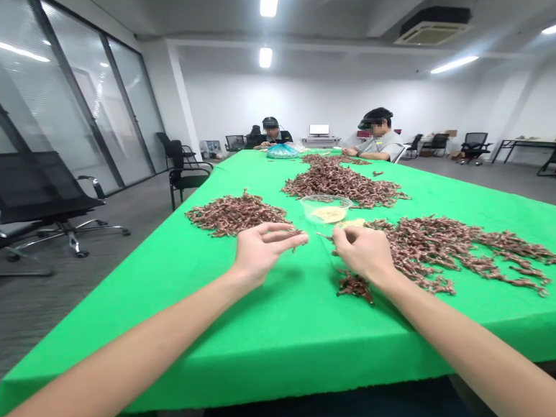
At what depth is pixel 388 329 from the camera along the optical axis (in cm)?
26.2

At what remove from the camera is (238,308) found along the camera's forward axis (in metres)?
0.314

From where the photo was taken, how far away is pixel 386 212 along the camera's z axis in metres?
0.643

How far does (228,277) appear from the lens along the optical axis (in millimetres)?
289

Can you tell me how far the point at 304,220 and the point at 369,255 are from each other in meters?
0.319

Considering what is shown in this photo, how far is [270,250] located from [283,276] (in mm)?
100

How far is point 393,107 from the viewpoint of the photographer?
672.3cm

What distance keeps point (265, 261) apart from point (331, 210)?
37.6 cm

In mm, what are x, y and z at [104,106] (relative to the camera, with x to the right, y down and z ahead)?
(-4138, -3257, 5965)

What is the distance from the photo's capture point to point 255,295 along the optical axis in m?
0.338

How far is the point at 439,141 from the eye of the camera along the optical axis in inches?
291.88

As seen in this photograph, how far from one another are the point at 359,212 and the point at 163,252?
1.696 feet

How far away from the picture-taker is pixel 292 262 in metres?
0.428

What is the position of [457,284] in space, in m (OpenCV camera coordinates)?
(0.293, 0.165, 0.341)

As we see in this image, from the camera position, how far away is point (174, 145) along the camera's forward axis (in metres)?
2.356

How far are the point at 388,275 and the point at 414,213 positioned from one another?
1.398 feet

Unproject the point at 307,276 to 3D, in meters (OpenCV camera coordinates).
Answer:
(0.051, 0.155, 0.378)
